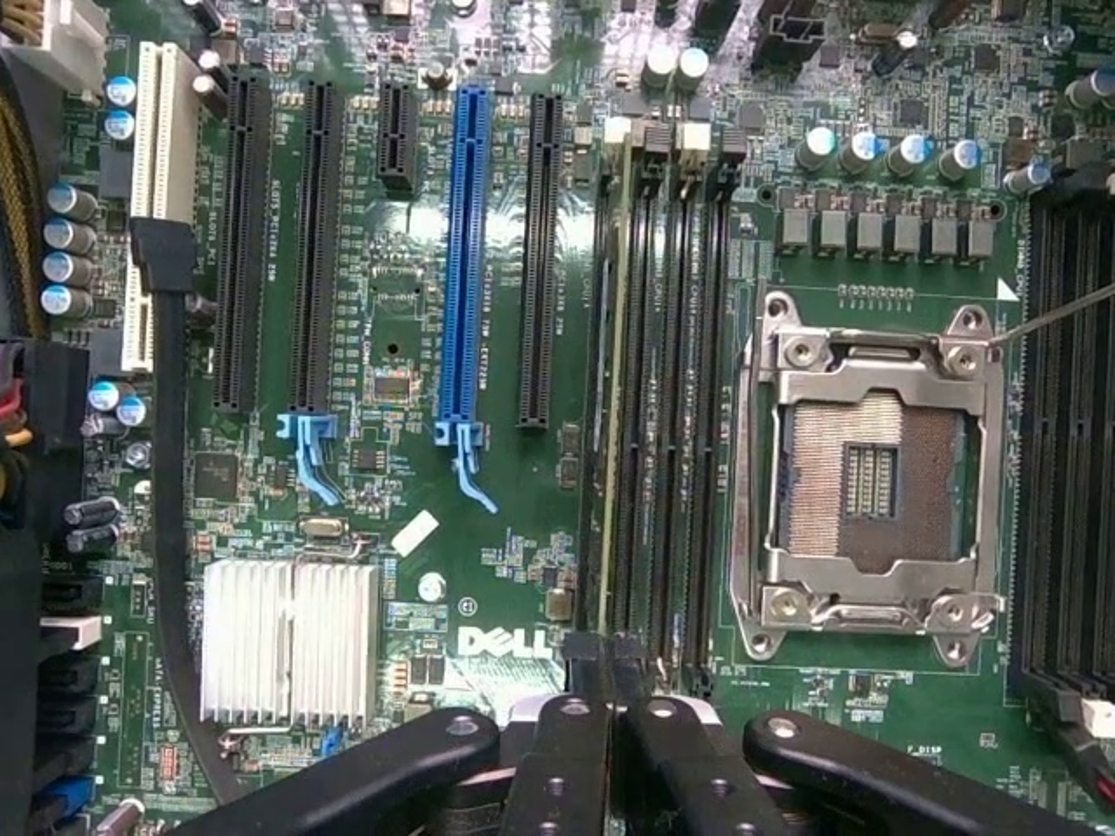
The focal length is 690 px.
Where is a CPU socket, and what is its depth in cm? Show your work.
Pixel: (873, 539)
Edge pixels: (864, 631), (875, 334)
Size in the image = √((875 - 864)² + (631 - 334)²) = 297 px
Real size ≈ 8.3 cm
Depth = focal length × real size / size in the image = 690 × 8.3 / 297 = 19.3 cm
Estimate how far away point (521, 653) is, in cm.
19.2
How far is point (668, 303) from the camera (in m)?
0.191
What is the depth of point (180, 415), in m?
0.181
